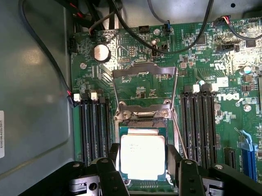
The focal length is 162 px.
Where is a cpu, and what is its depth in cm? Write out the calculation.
Pixel: (142, 157)
Edges: (141, 179), (142, 128)
Size in the image = √((142 - 141)² + (179 - 128)²) = 51 px
Real size ≈ 4.4 cm
Distance = focal length · real size / size in the image = 162 · 4.4 / 51 = 14.0 cm
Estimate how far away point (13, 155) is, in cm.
11.1
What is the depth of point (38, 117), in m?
0.141
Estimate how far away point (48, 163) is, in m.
0.151
